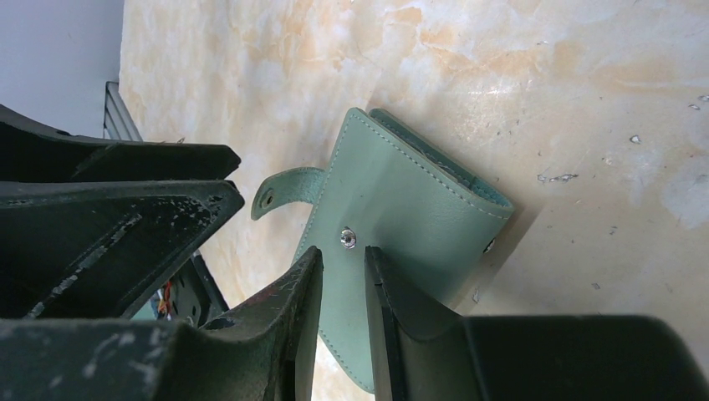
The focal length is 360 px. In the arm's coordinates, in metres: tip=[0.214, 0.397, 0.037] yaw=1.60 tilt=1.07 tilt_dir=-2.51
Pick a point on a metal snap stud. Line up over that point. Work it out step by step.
Metal snap stud: at (348, 238)
Where the gripper would land: (359, 250)
Error right in the picture ≈ -0.006 m
Error up in the picture ≈ 0.005 m
Picture right, in the arm's axes = (cos(yaw), sin(yaw)) = (cos(1.60), sin(1.60)) = (-0.029, 1.000)
Picture up, in the arm's axes = (-sin(yaw), cos(yaw)) = (-1.000, -0.029)
Move = error right * picture right + error up * picture up = -0.006 * (-0.029, 1.000) + 0.005 * (-1.000, -0.029) = (-0.005, -0.006) m
New position = tip + move = (0.214, 0.397) + (-0.005, -0.006) = (0.209, 0.391) m
Distance to move = sqrt((-0.005)^2 + (-0.006)^2) = 0.008 m
Lined up to begin with (within 0.02 m)? 0.008 < 0.02, so yes
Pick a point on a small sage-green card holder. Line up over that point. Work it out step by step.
Small sage-green card holder: at (415, 206)
Where the gripper would land: (359, 250)
Error right in the picture ≈ 0.030 m
Error up in the picture ≈ 0.020 m
Picture right, in the arm's axes = (cos(yaw), sin(yaw)) = (cos(1.60), sin(1.60)) = (-0.029, 1.000)
Picture up, in the arm's axes = (-sin(yaw), cos(yaw)) = (-1.000, -0.029)
Move = error right * picture right + error up * picture up = 0.030 * (-0.029, 1.000) + 0.020 * (-1.000, -0.029) = (-0.021, 0.029) m
New position = tip + move = (0.214, 0.397) + (-0.021, 0.029) = (0.193, 0.426) m
Distance to move = sqrt((-0.021)^2 + 0.029^2) = 0.036 m
Lined up to begin with (within 0.02 m)? 0.036 >= 0.02, so no
